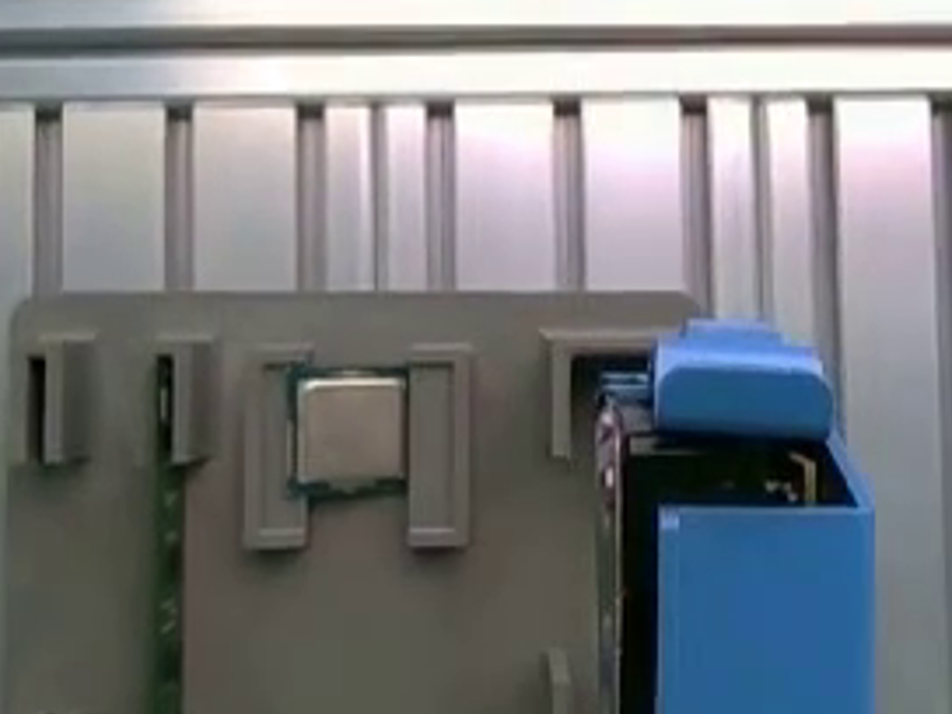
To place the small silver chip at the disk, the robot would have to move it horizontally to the right in the image.
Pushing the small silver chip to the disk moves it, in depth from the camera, closer
